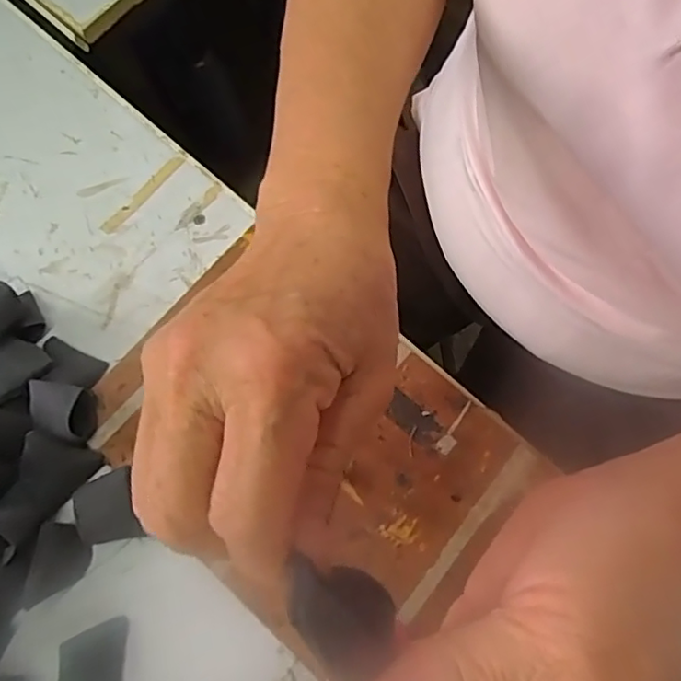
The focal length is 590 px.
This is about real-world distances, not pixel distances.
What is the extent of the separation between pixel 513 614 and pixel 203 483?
8.2 centimetres

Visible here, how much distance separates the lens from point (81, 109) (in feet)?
1.418

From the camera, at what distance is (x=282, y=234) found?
0.612 ft

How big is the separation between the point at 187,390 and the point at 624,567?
0.115 m

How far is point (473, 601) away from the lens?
0.656 feet

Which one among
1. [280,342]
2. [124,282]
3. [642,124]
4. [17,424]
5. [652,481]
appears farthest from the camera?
[124,282]

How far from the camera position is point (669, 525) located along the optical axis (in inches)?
6.24

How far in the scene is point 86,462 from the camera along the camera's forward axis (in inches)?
15.06

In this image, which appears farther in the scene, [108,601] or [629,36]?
[108,601]

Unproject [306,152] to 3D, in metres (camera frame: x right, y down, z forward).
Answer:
(-0.012, -0.068, 0.201)

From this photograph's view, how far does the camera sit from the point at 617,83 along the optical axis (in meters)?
0.201

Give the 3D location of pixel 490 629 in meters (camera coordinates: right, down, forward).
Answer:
(0.036, 0.068, 0.152)

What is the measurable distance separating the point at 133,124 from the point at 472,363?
314 mm

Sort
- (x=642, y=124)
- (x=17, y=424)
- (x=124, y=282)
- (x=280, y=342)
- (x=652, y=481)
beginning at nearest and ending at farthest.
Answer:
(x=280, y=342)
(x=652, y=481)
(x=642, y=124)
(x=17, y=424)
(x=124, y=282)

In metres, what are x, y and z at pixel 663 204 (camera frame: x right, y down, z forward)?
(0.127, -0.054, 0.220)

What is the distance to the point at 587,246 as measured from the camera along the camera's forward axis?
0.916 feet

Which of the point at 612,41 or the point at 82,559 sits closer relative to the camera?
the point at 612,41

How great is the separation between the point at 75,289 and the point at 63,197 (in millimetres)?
70

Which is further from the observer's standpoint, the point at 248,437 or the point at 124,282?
the point at 124,282

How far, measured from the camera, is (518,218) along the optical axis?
0.316 metres

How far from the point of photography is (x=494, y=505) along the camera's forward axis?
37.3 centimetres

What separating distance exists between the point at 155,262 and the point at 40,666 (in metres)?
0.249

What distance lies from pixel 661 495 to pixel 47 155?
0.440m
